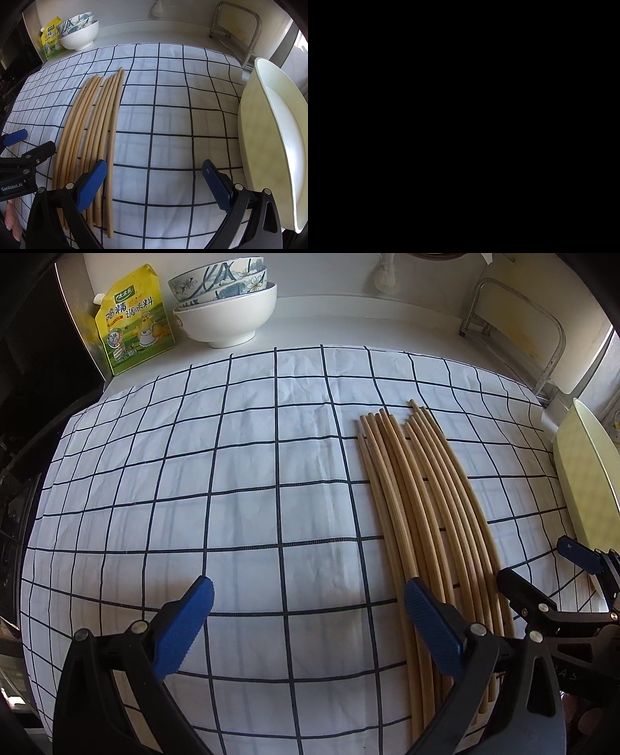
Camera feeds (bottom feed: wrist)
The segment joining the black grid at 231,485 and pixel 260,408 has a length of 7.4 centimetres.
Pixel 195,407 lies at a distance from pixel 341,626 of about 20.9 centimetres.
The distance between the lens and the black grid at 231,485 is 15.1 centimetres.
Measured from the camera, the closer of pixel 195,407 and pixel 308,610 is pixel 308,610.
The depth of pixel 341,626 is 11.5 centimetres.
